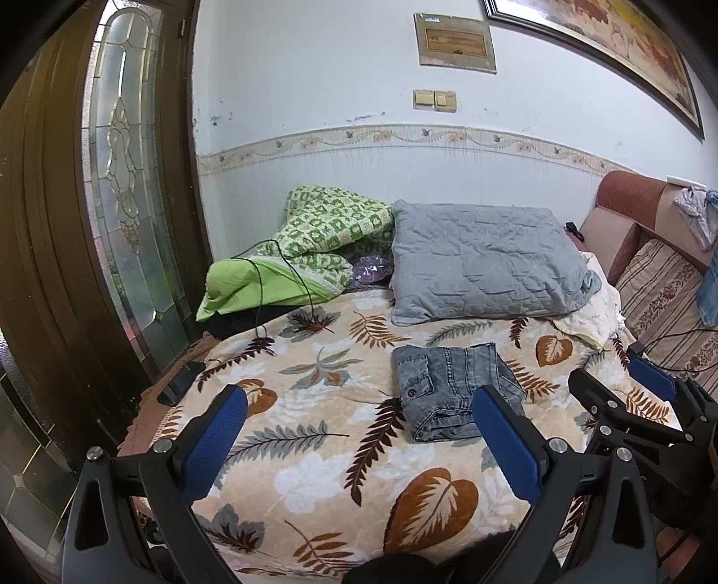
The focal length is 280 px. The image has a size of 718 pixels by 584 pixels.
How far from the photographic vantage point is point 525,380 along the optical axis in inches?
20.35

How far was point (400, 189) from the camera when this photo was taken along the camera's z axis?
103.5cm

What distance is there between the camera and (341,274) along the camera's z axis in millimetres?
826

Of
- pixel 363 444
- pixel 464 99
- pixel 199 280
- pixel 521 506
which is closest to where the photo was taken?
pixel 521 506

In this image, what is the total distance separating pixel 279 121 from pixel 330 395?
1.093 meters

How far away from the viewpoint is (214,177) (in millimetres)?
1073

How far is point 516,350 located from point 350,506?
0.530m

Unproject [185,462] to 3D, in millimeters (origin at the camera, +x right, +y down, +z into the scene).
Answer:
(-51, 46, 61)

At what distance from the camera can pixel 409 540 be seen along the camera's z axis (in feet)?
0.903

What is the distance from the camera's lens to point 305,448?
40.8 cm

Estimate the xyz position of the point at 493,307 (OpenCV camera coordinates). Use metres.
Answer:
(0.372, -0.004, 0.699)

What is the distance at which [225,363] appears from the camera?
1.939 ft

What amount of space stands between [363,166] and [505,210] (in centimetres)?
57.9

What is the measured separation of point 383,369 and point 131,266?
0.910 meters

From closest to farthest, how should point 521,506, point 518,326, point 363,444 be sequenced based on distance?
point 521,506, point 363,444, point 518,326

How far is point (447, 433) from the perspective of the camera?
1.335 ft

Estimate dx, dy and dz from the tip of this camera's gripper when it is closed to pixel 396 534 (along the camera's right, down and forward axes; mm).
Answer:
(53, 273, 153)

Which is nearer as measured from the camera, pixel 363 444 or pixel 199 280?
pixel 363 444

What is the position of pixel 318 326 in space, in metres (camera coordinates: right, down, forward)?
(-0.107, 0.047, 0.746)

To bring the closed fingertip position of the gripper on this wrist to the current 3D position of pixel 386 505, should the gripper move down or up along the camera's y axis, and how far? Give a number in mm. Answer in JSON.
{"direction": "down", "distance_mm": 243}

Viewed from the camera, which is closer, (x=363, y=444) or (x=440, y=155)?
(x=363, y=444)

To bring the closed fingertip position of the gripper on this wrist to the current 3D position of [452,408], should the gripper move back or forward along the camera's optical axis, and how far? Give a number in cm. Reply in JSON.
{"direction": "forward", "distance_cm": 26.5}

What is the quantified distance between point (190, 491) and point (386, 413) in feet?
1.470

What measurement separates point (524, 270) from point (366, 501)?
2.280 feet

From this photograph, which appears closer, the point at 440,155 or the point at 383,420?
the point at 383,420

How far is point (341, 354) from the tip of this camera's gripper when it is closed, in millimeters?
512

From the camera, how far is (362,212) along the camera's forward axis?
0.846m
